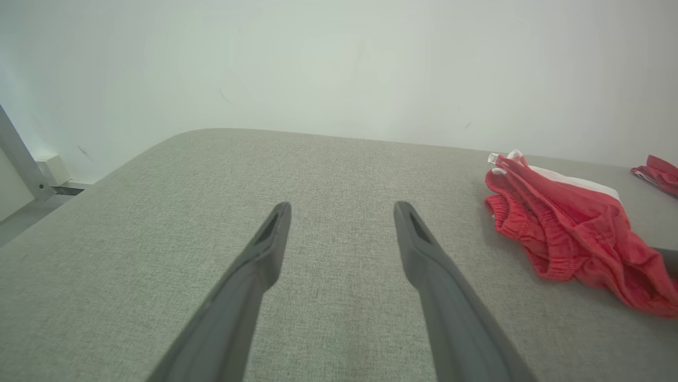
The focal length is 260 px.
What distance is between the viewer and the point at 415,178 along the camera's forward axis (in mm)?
338

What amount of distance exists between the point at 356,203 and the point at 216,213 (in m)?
0.15

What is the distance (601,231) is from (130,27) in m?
0.86

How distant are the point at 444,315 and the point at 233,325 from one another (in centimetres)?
5.4

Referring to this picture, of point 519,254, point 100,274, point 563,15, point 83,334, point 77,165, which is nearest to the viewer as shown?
point 83,334

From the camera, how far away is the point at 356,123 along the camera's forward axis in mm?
633

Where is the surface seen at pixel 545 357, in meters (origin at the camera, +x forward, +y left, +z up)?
(0.173, -0.147, -0.111)

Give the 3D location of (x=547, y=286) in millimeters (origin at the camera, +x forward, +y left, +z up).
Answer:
(216, -183, -75)

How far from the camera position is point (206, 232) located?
245 mm

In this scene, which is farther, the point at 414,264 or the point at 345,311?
the point at 345,311

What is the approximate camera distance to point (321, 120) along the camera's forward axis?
2.075 feet

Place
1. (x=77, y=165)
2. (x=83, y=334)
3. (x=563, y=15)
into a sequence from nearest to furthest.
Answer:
(x=83, y=334), (x=563, y=15), (x=77, y=165)

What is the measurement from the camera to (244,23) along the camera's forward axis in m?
0.53

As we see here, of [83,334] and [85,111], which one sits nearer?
[83,334]

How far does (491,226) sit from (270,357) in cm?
24.5

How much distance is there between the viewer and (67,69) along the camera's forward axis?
0.58 m

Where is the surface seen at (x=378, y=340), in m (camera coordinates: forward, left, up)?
(0.178, -0.028, -0.098)

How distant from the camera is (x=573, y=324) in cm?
19.1

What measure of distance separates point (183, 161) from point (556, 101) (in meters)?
0.78

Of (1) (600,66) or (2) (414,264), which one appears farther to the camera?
(1) (600,66)

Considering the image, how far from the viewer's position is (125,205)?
27.9 centimetres

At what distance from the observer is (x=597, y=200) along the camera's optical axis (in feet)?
0.66

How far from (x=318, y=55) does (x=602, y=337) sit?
625 millimetres
